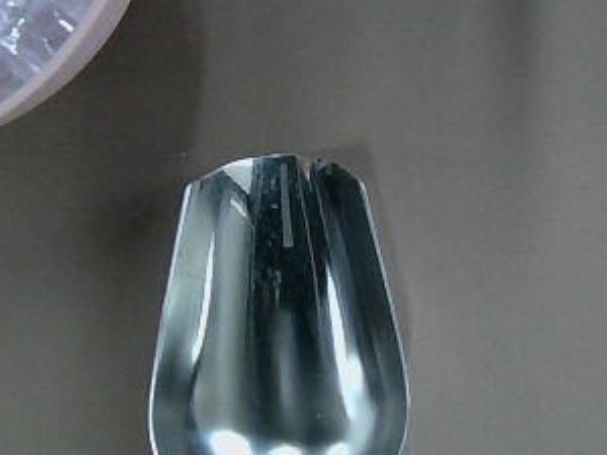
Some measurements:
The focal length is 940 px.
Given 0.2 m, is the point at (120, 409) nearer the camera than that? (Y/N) N.
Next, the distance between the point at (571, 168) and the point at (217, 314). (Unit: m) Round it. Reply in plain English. Close to 0.15 m.
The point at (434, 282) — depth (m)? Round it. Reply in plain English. Close to 0.38 m.
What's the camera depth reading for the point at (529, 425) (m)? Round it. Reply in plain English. Approximately 0.38 m.
